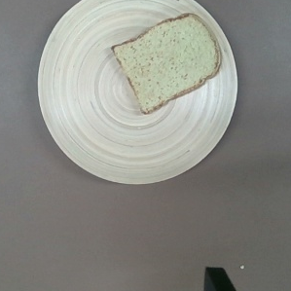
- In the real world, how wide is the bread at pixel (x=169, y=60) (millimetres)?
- 141 mm
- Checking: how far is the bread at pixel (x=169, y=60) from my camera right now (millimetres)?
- 566 mm
